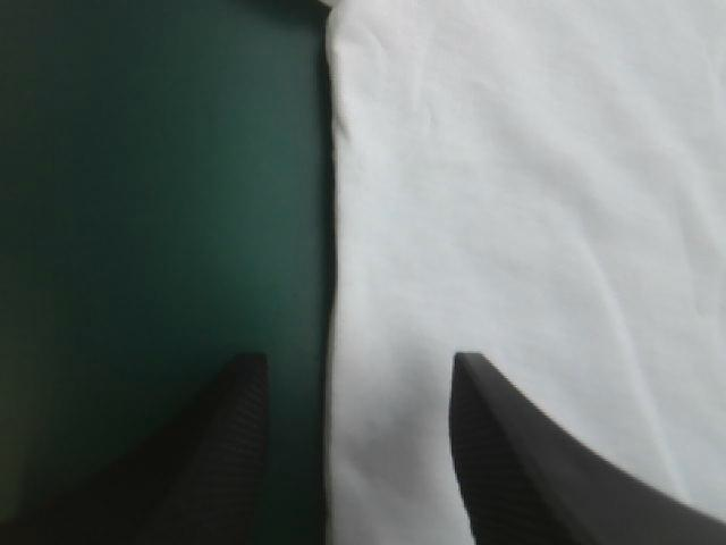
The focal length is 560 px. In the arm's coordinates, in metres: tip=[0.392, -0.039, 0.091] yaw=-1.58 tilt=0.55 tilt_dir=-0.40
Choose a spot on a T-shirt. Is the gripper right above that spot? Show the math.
T-shirt: at (509, 204)
Where the gripper would land: (350, 384)
Gap right in the picture ≈ 0.045 m
Gap up in the picture ≈ 0.045 m
Picture right, in the arm's axes = (cos(yaw), sin(yaw)) = (cos(-1.58), sin(-1.58)) = (-0.009, -1.000)
Picture up, in the arm's axes = (-sin(yaw), cos(yaw)) = (1.000, -0.009)
Move = gap right * picture right + gap up * picture up = 0.045 * (-0.009, -1.000) + 0.045 * (1.000, -0.009) = (0.045, -0.045) m
New position = tip + move = (0.392, -0.039) + (0.045, -0.045) = (0.437, -0.084) m
Distance to move = sqrt(0.045^2 + (-0.045)^2) = 0.064 m
Lined up (within 0.02 m)? 0.064 >= 0.02, so no
